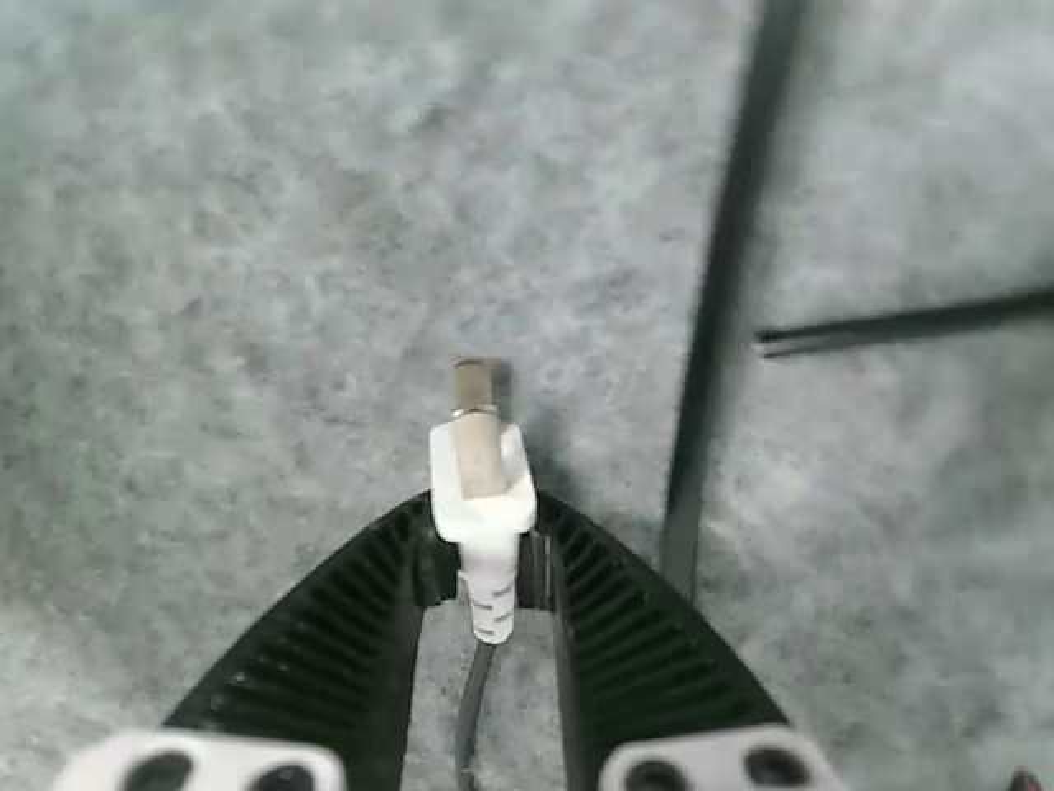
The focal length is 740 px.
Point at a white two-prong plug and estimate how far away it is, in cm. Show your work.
Position in the image: (485, 501)
Endpoints: (432, 503), (535, 499)
Span in pixels = sqrt((535 - 432)^2 + (503 - 499)^2) = 103 px
Physical span: about 1.6 cm
Depth = focal length * physical span / span in pixels = 740 * 1.6 / 103 = 11.5 cm
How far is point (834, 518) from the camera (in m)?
0.116
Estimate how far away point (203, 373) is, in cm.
12.7
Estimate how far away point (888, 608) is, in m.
0.122
